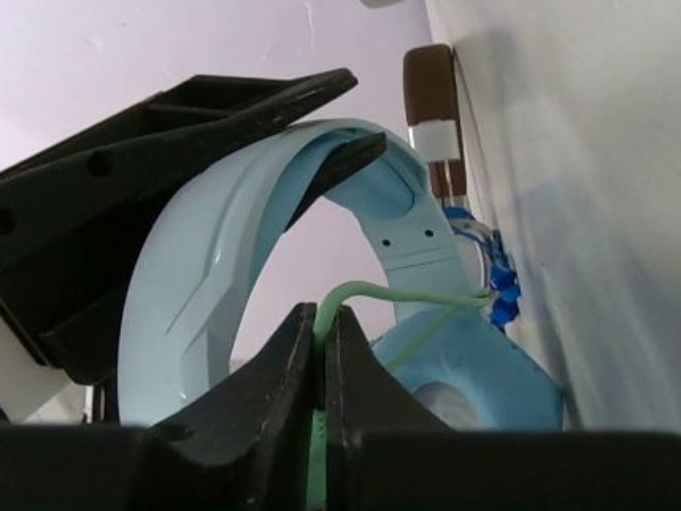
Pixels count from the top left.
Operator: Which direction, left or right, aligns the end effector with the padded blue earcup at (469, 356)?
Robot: right
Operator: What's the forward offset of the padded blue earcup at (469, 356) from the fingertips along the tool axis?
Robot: 4.0 centimeters
